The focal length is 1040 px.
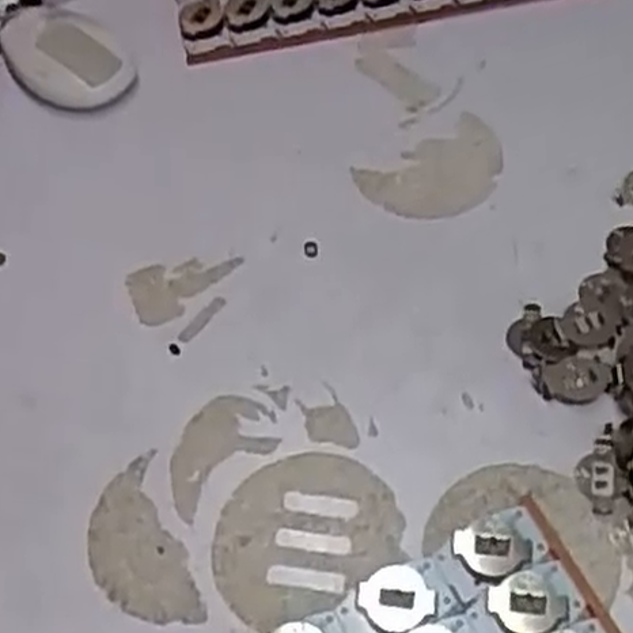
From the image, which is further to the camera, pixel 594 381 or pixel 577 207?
pixel 577 207

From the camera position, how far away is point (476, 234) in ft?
1.14

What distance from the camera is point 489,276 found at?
336 millimetres

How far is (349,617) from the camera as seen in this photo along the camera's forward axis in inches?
11.03

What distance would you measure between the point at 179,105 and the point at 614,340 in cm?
18.6

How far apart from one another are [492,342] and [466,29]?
5.58 inches

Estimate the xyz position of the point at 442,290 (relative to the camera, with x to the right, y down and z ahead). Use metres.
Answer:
(0.041, -0.009, 0.338)

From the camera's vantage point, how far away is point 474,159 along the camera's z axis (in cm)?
36.2

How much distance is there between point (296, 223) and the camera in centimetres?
35.6

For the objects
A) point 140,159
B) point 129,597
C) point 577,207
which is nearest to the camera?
point 129,597

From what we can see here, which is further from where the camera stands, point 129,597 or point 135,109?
point 135,109

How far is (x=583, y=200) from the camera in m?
0.34

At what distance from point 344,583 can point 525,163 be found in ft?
0.52

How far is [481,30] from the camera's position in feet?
1.30

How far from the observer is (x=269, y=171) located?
36.7cm

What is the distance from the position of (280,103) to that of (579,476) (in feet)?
0.58

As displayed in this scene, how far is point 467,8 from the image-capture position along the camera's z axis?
403 mm

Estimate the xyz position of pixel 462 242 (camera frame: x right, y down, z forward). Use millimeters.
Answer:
(49, -25, 345)

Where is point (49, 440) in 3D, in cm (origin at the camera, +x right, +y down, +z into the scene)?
(-8.0, 3.8, 32.5)

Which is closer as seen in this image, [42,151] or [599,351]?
[599,351]

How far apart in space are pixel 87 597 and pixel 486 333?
0.461 ft

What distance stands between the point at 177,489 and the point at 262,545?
0.105 feet

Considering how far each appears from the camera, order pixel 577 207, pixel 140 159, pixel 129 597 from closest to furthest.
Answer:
pixel 129 597, pixel 577 207, pixel 140 159
